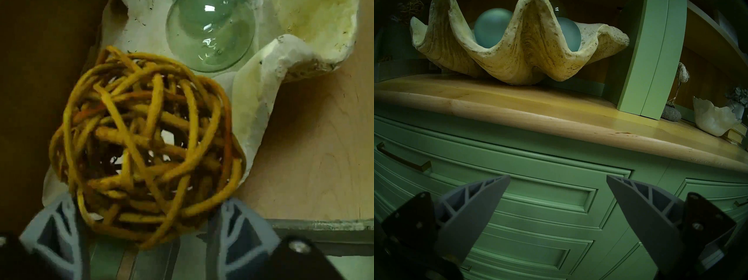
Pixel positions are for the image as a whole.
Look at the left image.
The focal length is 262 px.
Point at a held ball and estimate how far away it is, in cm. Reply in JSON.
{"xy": [143, 149], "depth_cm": 9.2}
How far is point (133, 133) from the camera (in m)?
0.10
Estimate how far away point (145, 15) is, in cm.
40.7
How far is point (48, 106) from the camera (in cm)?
39.0
